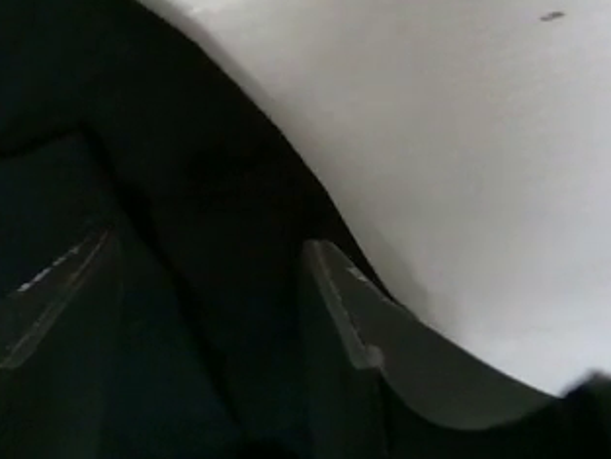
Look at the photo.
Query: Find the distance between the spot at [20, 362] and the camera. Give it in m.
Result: 0.087 m
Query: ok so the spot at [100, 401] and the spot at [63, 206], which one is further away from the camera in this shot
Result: the spot at [63, 206]
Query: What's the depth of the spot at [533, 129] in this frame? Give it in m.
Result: 0.164 m
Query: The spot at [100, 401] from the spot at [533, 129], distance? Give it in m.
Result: 0.103 m
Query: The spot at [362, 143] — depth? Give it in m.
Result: 0.167 m
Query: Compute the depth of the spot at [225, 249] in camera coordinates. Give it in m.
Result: 0.183 m
